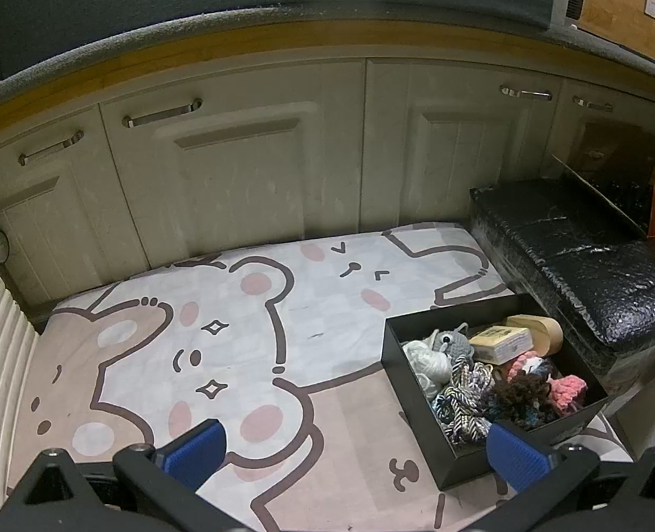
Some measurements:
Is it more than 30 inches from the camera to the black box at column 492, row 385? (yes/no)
no
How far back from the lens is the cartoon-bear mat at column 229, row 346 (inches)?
Roughly 19 inches from the viewpoint.
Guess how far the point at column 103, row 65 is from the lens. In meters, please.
I'd say 0.36 meters.
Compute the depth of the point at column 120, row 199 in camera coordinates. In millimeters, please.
513 millimeters.
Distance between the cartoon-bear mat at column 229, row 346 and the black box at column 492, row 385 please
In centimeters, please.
31 centimeters
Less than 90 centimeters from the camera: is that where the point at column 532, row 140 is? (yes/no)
yes
